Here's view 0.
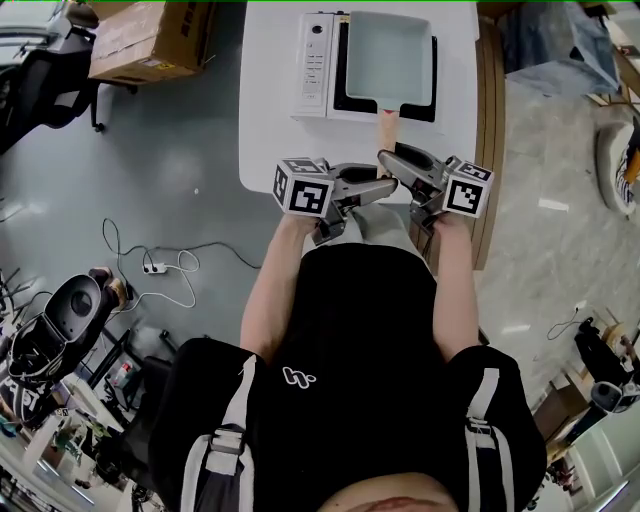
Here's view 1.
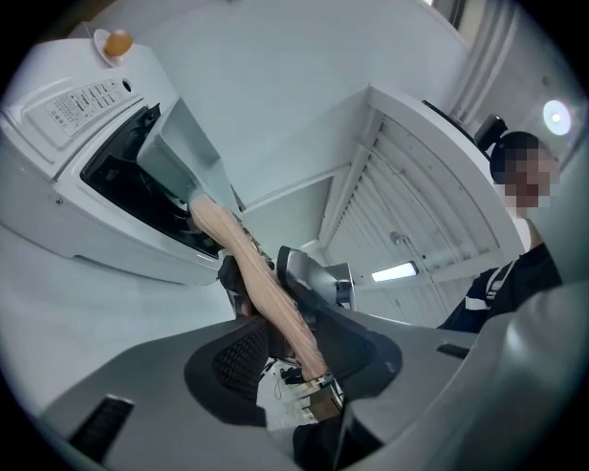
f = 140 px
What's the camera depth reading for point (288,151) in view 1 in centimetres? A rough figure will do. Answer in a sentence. As far as I can tell, point (288,151) in view 1 is 141 centimetres from the camera.
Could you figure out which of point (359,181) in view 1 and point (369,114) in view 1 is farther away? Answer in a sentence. Of point (359,181) in view 1 and point (369,114) in view 1, the camera is farther from point (359,181) in view 1.
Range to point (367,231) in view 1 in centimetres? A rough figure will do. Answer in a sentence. From the lens, point (367,231) in view 1 is about 280 centimetres away.
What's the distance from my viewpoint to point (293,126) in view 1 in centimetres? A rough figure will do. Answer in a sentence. Point (293,126) in view 1 lies at roughly 117 centimetres from the camera.
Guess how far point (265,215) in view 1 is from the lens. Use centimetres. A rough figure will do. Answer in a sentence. The estimated depth of point (265,215) in view 1 from the camera is 260 centimetres.
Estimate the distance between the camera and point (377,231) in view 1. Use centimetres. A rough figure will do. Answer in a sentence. In camera coordinates, point (377,231) in view 1 has a depth of 250 centimetres.
